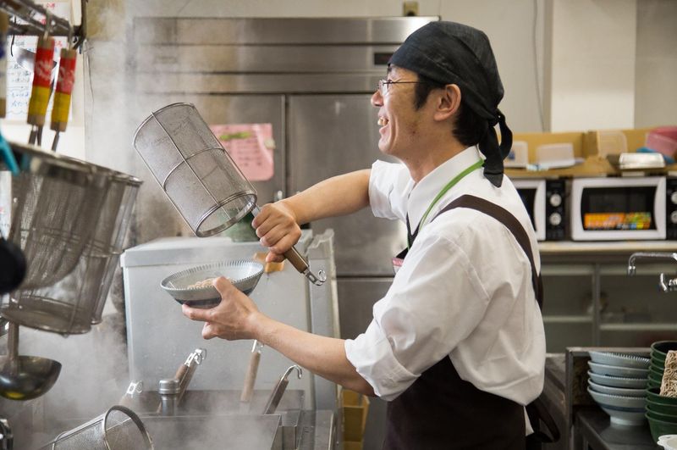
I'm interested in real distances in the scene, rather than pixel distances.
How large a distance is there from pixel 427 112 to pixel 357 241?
8.11ft

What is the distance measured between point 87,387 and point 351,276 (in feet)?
7.02

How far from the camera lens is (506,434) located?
1.38 metres

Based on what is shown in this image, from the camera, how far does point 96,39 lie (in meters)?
2.52

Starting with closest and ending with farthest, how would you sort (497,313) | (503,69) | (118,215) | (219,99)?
(118,215)
(497,313)
(219,99)
(503,69)

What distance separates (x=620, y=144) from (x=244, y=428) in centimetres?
316

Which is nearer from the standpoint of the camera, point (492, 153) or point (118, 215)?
point (118, 215)

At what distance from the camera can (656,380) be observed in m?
1.69

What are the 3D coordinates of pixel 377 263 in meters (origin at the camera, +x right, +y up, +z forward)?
(0.22, -0.22, 3.80)

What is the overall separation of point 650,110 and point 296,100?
2.60 meters

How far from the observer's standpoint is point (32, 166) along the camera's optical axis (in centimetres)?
69

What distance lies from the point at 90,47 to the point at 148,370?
1255mm

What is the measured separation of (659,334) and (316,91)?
7.91ft

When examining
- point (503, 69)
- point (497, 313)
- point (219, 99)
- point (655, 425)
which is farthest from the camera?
point (503, 69)

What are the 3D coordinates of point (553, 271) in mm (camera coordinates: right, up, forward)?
(1203, -261, 3732)

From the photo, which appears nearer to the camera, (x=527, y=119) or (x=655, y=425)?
(x=655, y=425)

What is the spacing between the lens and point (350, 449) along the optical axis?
254cm

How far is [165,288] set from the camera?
1284mm

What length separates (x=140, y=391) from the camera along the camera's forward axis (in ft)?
6.07

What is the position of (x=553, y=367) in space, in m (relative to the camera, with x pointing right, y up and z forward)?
(0.77, -0.51, 2.40)

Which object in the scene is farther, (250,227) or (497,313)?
(250,227)

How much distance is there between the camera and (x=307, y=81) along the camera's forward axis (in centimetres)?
375

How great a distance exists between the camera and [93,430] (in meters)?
1.26
